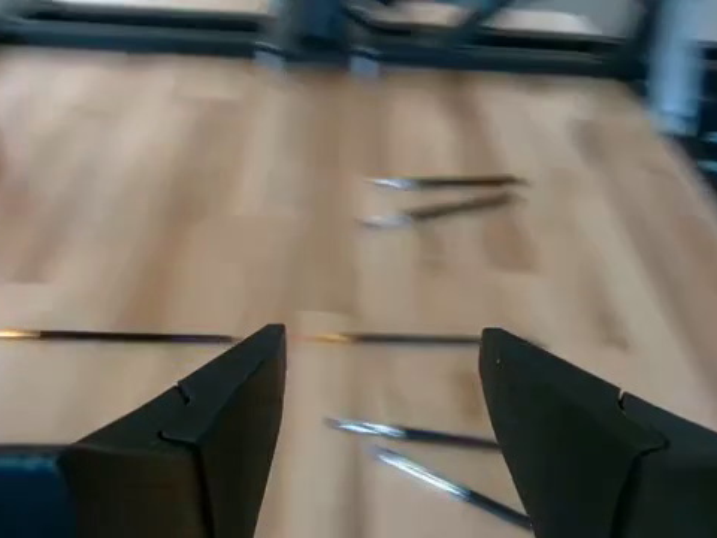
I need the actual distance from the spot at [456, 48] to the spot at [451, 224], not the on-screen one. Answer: 26.3 cm
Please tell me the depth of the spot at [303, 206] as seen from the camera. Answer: 39.6 cm
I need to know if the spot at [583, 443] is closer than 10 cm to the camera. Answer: yep
